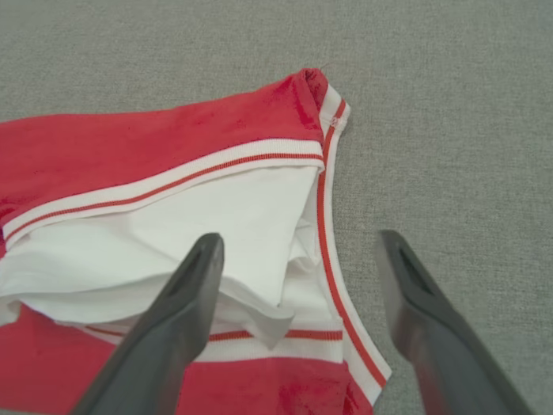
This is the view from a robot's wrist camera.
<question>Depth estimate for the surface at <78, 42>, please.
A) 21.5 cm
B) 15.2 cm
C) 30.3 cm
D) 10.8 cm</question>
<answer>C) 30.3 cm</answer>
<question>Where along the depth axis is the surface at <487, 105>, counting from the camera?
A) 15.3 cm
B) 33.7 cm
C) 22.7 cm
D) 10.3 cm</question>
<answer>C) 22.7 cm</answer>
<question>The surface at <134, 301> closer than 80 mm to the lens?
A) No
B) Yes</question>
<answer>A) No</answer>
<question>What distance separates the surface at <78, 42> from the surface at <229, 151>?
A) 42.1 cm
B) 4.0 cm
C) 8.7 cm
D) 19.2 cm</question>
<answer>D) 19.2 cm</answer>
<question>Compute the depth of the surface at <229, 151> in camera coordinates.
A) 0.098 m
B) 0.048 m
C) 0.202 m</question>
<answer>C) 0.202 m</answer>
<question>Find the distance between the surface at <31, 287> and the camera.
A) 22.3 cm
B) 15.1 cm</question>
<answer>B) 15.1 cm</answer>
